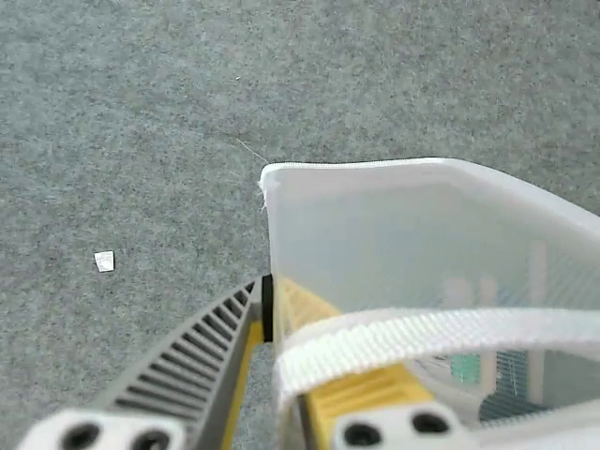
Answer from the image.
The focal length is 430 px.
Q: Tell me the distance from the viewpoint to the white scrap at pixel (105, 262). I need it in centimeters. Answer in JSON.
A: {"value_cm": 30.9}
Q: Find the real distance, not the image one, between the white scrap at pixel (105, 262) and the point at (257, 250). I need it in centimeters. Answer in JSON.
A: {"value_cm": 10.9}
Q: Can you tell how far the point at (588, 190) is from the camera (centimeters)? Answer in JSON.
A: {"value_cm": 32.8}
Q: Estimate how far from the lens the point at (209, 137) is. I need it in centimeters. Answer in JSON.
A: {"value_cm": 33.4}
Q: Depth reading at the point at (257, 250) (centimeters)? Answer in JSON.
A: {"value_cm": 31.4}
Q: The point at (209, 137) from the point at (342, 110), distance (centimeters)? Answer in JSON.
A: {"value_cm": 10.8}
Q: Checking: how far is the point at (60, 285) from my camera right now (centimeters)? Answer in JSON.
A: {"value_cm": 30.6}
